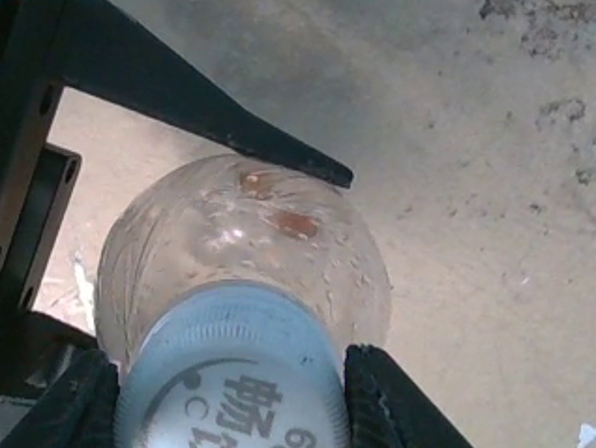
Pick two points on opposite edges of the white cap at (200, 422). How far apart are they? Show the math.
Real size ≈ 2.8 cm
Opposite edges: (117, 422), (345, 422)
Size in pixels = 345 - 117 = 228 px
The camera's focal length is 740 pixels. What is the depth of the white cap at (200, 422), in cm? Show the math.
Distance from the camera = focal length × real size / size in pixels = 740 × 2.8 / 228 = 9.1 cm
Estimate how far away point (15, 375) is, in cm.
18.9
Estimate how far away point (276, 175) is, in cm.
18.1
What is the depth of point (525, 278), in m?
0.342
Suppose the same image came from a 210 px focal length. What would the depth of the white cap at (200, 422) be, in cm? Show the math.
Distance from the camera = focal length × real size / size in pixels = 210 × 2.8 / 228 = 2.6 cm
